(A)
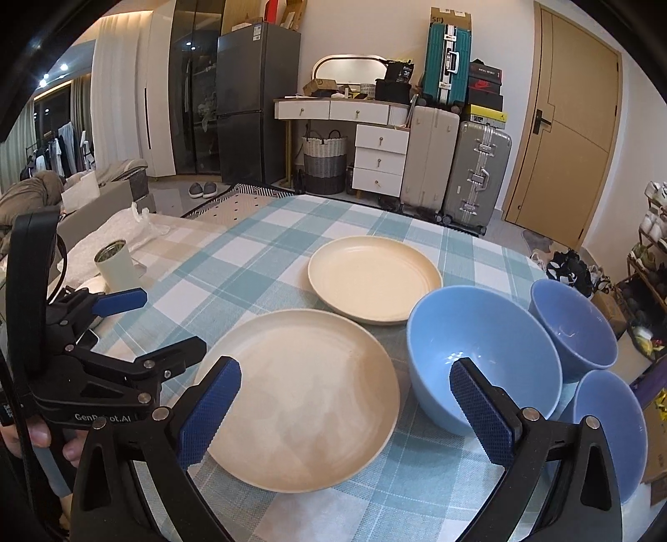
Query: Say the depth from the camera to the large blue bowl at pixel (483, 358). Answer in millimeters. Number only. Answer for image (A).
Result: 275
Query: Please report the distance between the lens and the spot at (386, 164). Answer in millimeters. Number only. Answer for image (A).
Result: 1669
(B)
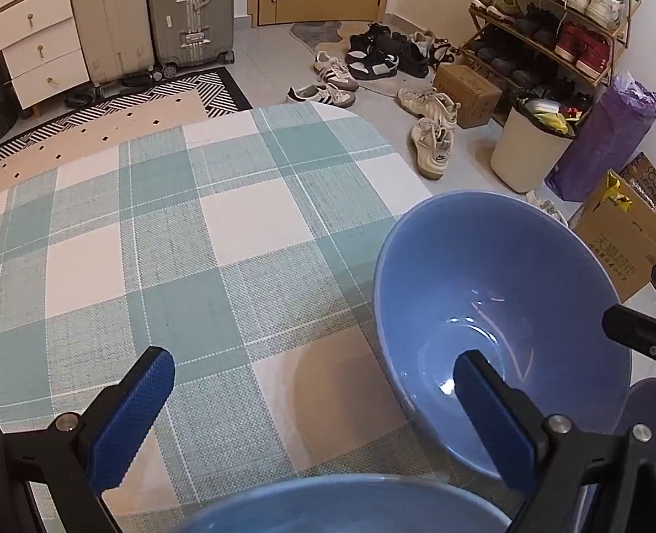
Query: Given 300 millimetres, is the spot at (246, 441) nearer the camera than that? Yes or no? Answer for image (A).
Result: Yes
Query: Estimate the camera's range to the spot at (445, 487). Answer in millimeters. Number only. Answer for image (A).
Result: 180
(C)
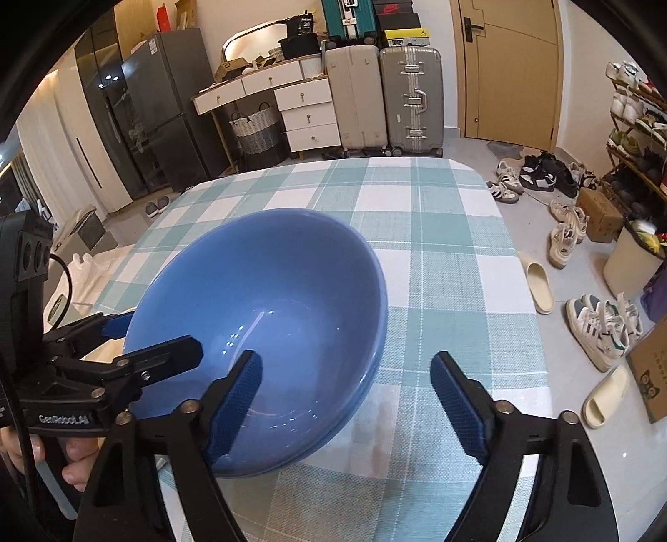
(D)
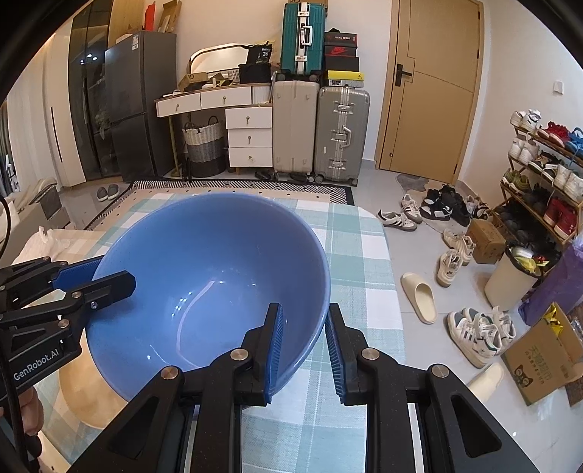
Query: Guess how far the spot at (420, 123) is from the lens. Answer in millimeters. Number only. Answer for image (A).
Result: 1382
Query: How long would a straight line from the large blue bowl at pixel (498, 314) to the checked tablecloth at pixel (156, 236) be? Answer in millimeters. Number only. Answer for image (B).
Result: 309
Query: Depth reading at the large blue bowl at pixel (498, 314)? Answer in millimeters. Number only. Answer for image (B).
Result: 257
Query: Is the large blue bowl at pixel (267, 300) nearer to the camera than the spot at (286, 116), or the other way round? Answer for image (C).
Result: large blue bowl at pixel (267, 300)
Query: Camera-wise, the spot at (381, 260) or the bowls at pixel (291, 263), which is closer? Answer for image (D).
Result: bowls at pixel (291, 263)
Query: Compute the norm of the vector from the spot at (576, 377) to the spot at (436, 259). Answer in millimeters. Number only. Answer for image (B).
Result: 148
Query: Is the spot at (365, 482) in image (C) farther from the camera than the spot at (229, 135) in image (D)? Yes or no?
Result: No
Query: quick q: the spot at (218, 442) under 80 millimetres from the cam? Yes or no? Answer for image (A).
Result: No
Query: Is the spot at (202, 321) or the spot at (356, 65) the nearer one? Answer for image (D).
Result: spot at (202, 321)
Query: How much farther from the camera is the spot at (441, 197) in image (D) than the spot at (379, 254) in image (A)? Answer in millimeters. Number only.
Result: 1101
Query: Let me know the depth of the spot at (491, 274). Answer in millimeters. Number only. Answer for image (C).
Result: 248
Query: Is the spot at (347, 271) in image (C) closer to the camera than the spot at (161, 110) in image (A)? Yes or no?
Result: Yes
